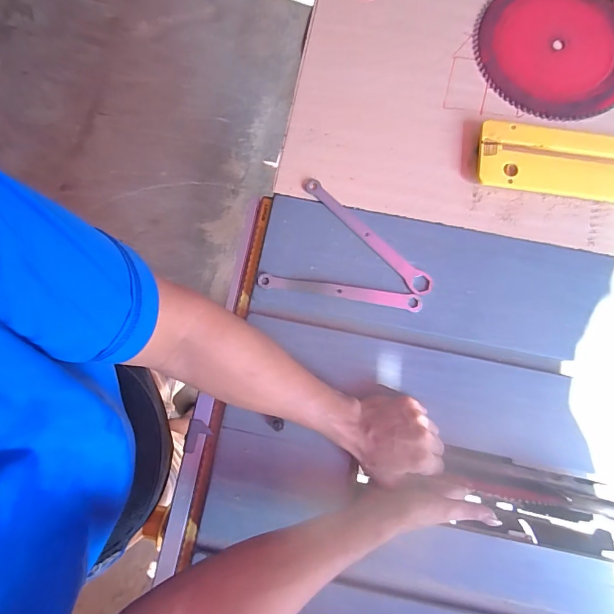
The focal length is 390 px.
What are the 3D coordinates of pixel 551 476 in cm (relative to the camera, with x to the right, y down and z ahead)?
(30.8, 21.4, 49.5)

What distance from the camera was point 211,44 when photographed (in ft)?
4.95

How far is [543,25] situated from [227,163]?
1.07 metres

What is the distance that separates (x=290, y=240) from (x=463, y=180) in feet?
0.84

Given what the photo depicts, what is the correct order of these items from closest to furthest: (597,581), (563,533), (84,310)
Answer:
(84,310)
(597,581)
(563,533)

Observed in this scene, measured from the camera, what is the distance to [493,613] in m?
0.47

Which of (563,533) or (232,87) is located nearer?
(563,533)

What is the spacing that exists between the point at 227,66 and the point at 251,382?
155.8cm

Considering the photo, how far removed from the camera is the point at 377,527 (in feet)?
1.38

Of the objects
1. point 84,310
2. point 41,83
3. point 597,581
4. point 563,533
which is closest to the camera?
point 84,310

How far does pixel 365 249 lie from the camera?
53.5 centimetres

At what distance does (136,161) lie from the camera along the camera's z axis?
4.523 ft

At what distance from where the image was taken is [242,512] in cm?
47.4

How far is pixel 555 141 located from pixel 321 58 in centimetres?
35.3

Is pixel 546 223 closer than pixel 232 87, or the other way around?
pixel 546 223

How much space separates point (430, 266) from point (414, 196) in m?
0.10

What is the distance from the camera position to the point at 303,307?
0.52 meters

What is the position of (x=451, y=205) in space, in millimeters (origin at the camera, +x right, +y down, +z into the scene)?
(200, -140, 545)

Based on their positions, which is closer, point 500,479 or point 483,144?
point 500,479

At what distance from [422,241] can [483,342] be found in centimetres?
15.5

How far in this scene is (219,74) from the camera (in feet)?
4.89

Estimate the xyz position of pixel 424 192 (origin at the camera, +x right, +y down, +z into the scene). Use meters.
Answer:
(0.164, -0.161, 0.551)

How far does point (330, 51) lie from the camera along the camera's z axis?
22.94 inches
